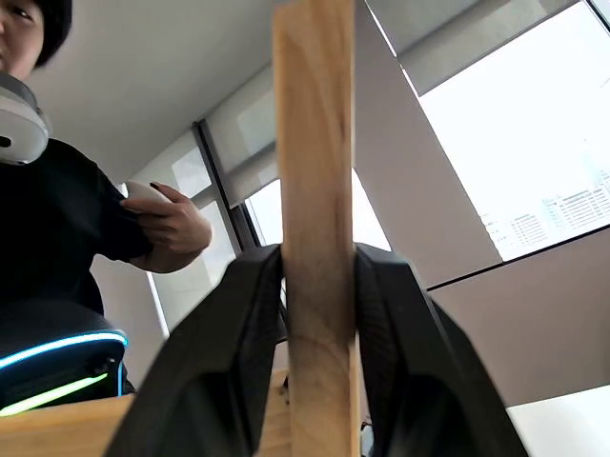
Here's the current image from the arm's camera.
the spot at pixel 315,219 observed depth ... 0.088 m
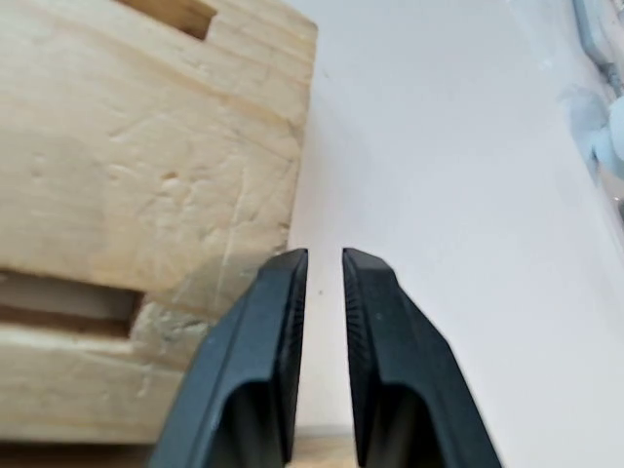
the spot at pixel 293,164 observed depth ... 0.100 m
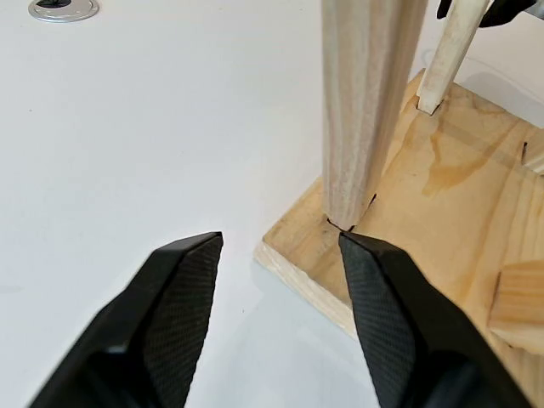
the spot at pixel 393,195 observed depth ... 0.163 m
